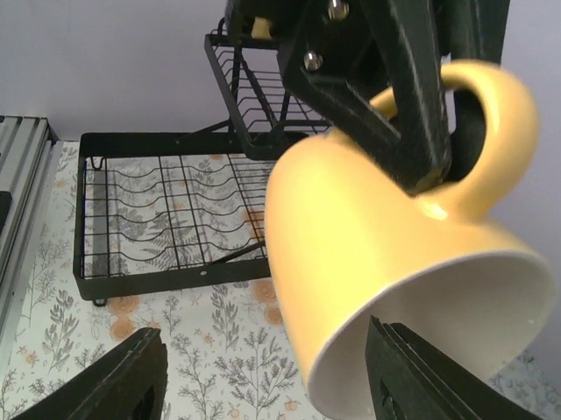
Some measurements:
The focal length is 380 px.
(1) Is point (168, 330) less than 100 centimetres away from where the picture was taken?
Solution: yes
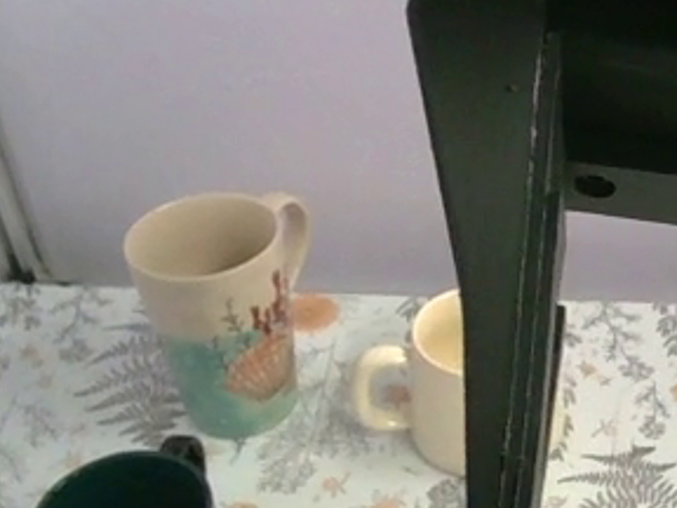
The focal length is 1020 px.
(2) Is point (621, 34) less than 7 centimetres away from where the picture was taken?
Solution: no
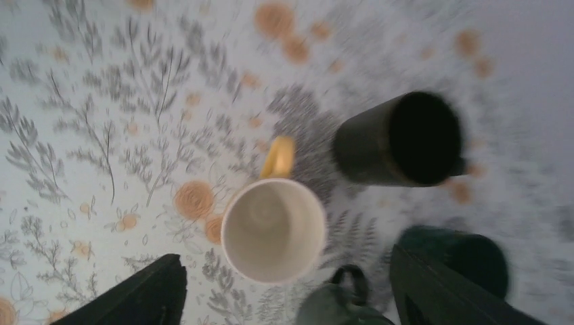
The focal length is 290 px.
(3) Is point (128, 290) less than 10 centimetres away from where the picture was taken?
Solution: yes
